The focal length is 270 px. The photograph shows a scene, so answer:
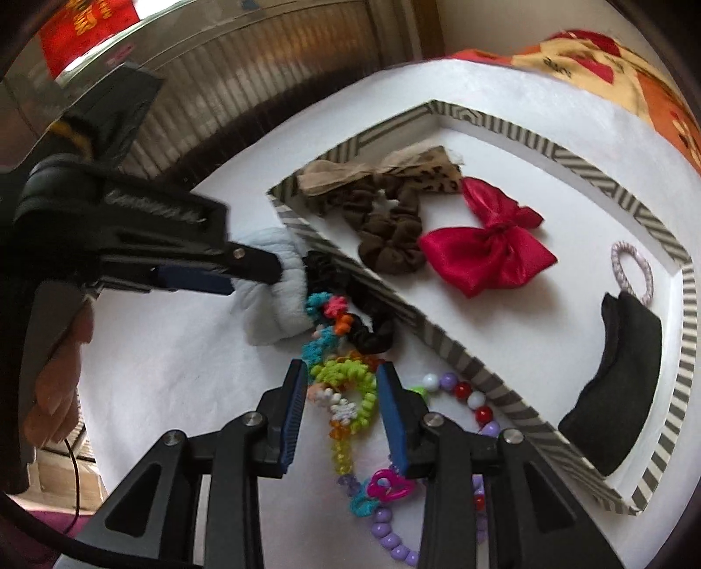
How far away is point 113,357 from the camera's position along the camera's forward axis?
206 millimetres

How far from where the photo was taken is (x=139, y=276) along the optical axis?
0.13m

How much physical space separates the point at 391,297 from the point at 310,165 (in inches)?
4.95

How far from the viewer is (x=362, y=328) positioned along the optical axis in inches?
5.67

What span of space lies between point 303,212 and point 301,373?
0.15m

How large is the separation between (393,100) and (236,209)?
0.916ft

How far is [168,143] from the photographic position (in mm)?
323

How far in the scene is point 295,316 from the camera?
0.477ft

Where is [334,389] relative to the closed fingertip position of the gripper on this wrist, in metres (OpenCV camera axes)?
(-0.003, 0.010, 0.002)

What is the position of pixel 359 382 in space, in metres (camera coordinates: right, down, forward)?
(0.010, 0.042, 0.131)

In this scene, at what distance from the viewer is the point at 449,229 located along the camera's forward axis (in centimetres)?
14.9

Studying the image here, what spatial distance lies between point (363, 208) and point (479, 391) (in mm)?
135

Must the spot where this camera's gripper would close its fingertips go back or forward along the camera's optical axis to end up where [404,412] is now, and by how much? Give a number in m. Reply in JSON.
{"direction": "back", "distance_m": 0.049}

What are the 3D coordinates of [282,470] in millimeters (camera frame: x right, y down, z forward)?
(-16, 47, 62)

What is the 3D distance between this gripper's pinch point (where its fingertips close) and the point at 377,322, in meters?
0.03

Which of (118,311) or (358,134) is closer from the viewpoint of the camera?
(358,134)

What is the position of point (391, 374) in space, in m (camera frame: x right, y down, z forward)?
(0.021, 0.030, 0.103)

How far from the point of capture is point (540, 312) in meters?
0.13

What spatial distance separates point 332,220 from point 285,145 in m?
0.18

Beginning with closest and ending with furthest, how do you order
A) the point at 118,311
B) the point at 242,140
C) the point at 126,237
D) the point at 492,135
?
the point at 126,237
the point at 492,135
the point at 118,311
the point at 242,140

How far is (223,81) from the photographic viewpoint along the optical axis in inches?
12.32

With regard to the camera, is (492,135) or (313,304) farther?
(492,135)

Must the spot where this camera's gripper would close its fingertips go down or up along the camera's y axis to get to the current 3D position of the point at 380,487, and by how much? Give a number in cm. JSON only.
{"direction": "down", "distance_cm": 5.0}

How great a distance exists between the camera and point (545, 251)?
0.12m

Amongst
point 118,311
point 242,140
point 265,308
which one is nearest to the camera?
point 265,308

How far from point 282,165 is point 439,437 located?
0.30 m

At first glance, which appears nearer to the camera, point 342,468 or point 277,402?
point 277,402
